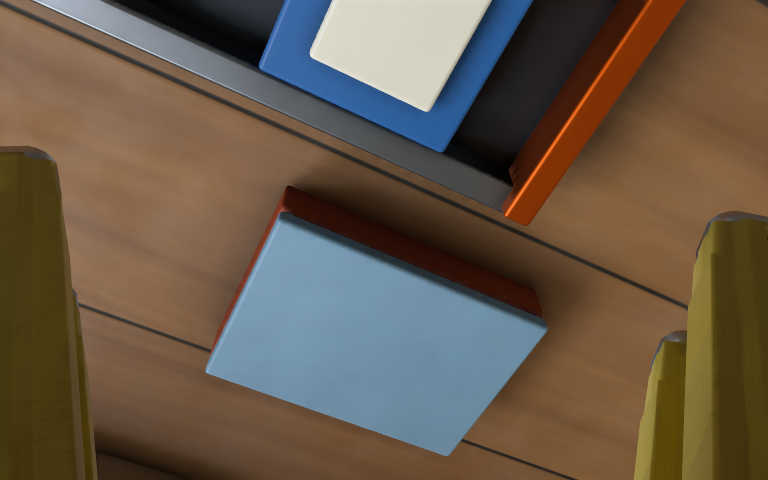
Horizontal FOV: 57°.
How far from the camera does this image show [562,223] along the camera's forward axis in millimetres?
349

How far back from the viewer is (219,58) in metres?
0.274

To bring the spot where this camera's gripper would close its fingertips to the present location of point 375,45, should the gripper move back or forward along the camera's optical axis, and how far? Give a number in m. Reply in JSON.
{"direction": "forward", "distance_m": 0.108}

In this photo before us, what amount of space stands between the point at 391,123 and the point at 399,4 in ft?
0.157

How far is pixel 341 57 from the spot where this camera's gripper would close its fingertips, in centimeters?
13.3

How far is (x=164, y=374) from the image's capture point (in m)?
0.399

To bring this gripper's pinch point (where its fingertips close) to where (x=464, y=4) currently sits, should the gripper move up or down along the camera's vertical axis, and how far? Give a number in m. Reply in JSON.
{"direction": "up", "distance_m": 0.088}

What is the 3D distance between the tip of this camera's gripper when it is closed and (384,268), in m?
0.175

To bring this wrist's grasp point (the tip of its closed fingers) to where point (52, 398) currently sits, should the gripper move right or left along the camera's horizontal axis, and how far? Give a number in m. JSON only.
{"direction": "left", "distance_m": 0.037}

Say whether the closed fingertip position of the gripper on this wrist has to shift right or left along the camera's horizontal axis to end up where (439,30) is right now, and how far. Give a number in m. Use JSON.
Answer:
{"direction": "right", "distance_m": 0.020}

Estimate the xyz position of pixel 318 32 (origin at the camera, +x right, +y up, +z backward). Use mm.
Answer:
(-23, 74, -254)

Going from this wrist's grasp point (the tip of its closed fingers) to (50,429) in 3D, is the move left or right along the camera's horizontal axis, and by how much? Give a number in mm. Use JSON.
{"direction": "left", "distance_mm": 35}

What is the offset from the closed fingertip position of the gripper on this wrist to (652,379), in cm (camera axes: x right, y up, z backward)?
(5.7, -2.3, -0.3)

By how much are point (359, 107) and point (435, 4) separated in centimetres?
4.9

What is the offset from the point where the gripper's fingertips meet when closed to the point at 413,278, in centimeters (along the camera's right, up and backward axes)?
(1.4, -1.1, -17.8)

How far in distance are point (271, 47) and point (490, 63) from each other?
3.21 inches

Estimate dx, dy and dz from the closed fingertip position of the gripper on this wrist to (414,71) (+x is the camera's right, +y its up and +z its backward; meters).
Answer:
(0.012, 0.068, -0.113)

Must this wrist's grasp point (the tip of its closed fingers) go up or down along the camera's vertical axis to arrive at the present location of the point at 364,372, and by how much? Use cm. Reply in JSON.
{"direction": "down", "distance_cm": 6.0}

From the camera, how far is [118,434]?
1.393 ft

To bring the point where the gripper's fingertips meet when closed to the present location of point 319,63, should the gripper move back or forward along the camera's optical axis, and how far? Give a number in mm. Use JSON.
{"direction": "forward", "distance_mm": 118}
